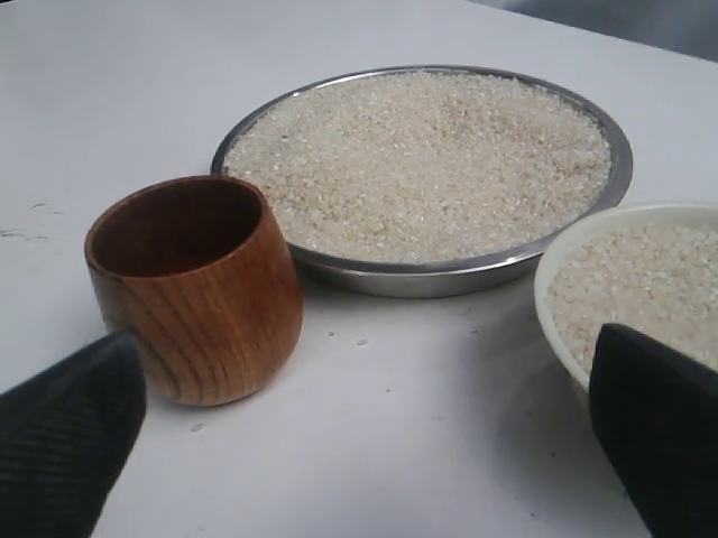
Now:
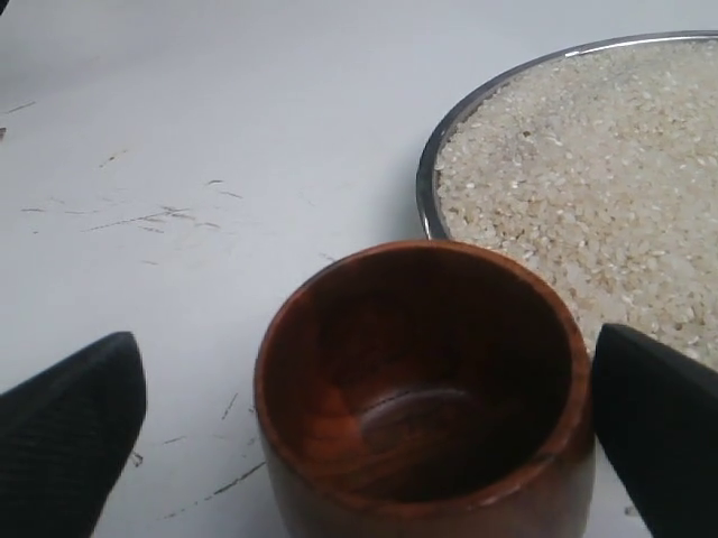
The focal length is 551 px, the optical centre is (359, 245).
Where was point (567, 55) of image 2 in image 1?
[316, 87]
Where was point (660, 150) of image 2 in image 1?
[371, 141]
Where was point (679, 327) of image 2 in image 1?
[375, 234]
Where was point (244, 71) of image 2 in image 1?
[52, 117]
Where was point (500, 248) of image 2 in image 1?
[272, 208]
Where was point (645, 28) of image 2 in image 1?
[378, 68]
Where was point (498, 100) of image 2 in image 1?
[267, 118]
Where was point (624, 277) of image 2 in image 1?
[344, 212]
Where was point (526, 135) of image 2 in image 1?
[284, 137]
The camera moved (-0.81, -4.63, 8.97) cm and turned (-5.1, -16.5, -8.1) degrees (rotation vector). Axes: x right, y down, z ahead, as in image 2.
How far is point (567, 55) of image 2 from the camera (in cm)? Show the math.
Match in image 1: (316, 87)
Lens distortion: small
With the camera's turn undone = (316, 87) rotated by (5.1, 16.5, 8.1) degrees = (505, 34)
Disparity in x = 505 - 567 = -62 px
Pixels from centre = 505 - 359 = 146 px
Depth = (focal length * move right - pixels from centre * move ahead) / disparity = (551 * (-0.81) - 146 * 8.97) / (-62) = (-446.31 - 1309.62) / (-62) = -1755.93 / (-62) = 28.3 cm
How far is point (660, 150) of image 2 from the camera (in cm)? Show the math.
Match in image 1: (371, 141)
Lens distortion: small
With the camera's turn undone = (371, 141) rotated by (5.1, 16.5, 8.1) degrees = (557, 97)
Disparity in x = 557 - 660 = -103 px
Pixels from centre = 557 - 359 = 198 px
Depth = (focal length * move right - pixels from centre * move ahead) / disparity = (551 * (-0.81) - 198 * 8.97) / (-103) = (-446.31 - 1776.06) / (-103) = -2222.37 / (-103) = 21.6 cm
